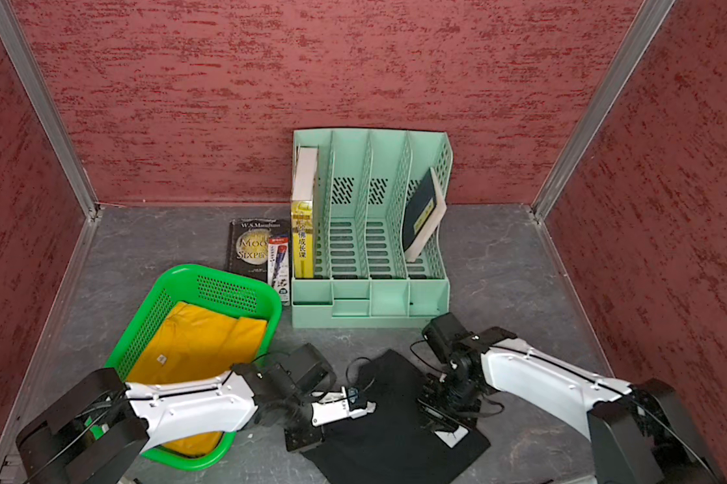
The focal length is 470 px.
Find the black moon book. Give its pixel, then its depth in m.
(248, 237), 1.139 m
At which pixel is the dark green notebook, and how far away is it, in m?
(425, 206), 1.028 m
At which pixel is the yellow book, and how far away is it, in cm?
(302, 199), 86.7 cm
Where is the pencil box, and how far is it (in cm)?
(278, 249), 109.4 cm
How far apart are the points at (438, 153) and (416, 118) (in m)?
0.100
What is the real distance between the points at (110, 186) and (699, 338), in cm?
127.4
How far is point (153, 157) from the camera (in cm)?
115.6
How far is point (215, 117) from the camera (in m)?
1.064
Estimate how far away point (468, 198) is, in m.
1.264
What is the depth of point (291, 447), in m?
0.754
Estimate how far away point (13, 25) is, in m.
0.888
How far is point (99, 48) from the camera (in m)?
0.941
